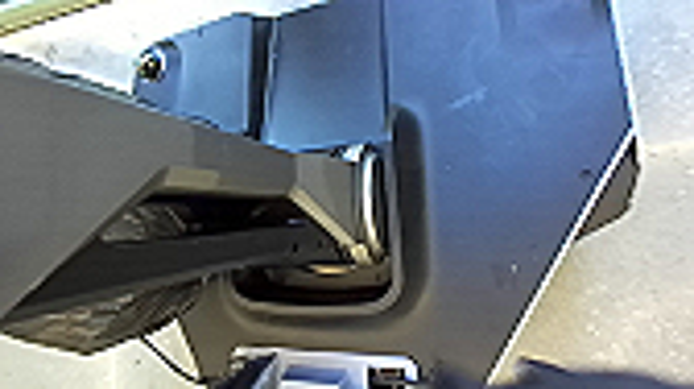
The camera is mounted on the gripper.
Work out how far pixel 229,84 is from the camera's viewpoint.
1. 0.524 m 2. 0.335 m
1
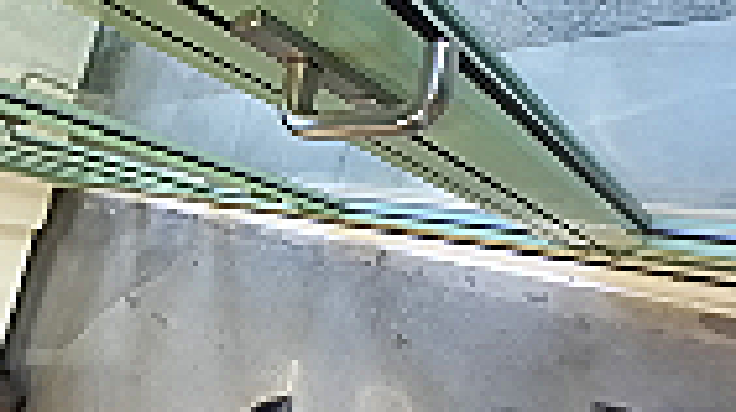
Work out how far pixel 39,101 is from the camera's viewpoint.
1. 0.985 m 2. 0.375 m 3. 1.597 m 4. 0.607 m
1
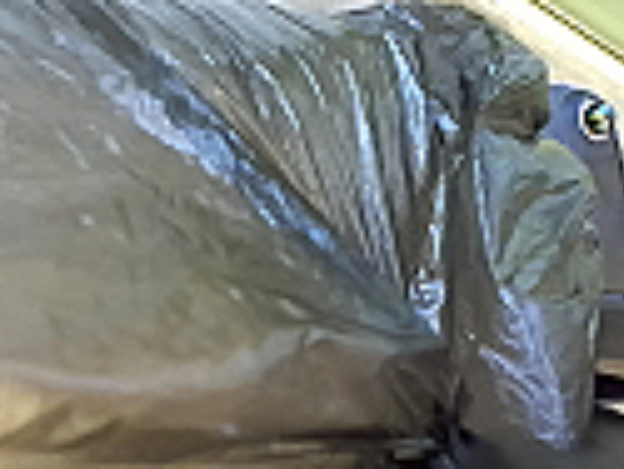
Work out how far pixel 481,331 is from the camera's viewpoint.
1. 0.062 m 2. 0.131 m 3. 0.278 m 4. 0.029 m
2
